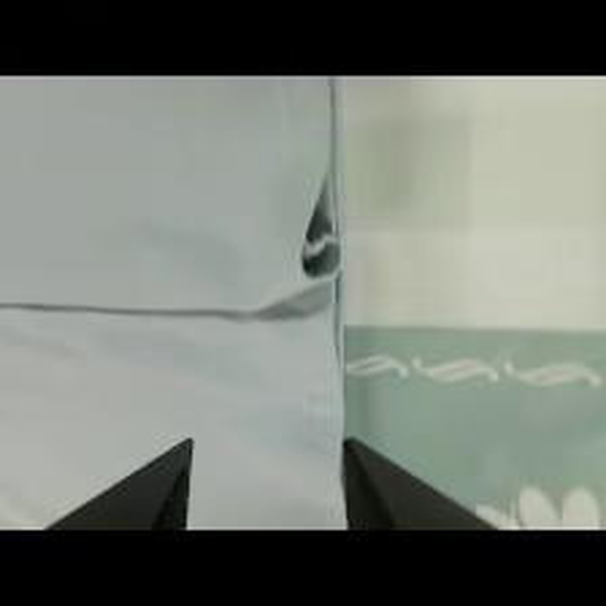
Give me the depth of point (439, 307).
10.2 in
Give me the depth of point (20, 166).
12.1 in
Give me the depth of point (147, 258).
12.0 in
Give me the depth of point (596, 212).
8.6 in
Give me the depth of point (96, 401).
14.6 in
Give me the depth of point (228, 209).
10.8 in
